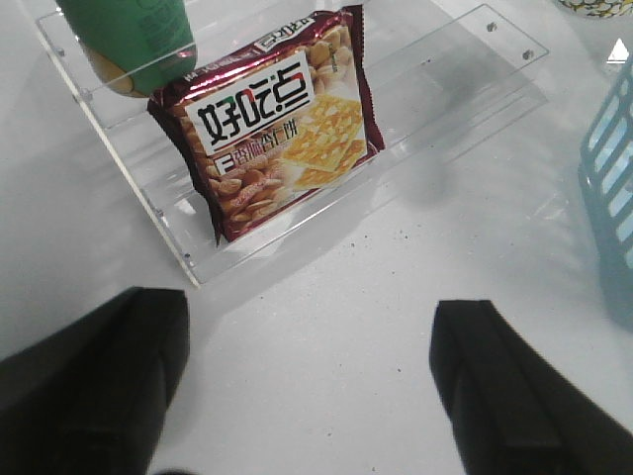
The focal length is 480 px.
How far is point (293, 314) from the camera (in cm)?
33.5
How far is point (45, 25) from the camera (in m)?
0.489
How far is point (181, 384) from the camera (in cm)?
31.4
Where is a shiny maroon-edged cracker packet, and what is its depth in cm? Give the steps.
Location: (271, 123)
Opposite edges: (188, 168), (364, 76)
Span in the image = √((364 − 188)² + (168 − 76)²) = 199 px
Physical span ≈ 13.4 cm
Distance = focal length × physical span / span in the image = 480 × 13.4 / 199 = 32.3 cm
